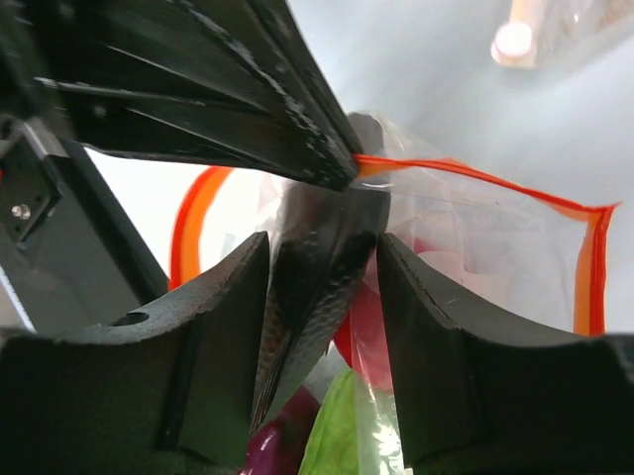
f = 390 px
The range from the camera to the spot at pixel (578,409) is 4 cm.
Comparing how far the spot at pixel (595,164) and the spot at pixel (438,50) are from the camera, the farther is the spot at pixel (438,50).
The spot at pixel (292,125) sits 12 cm from the camera.
The spot at pixel (438,50) and the spot at pixel (212,371) are 25 cm apart.
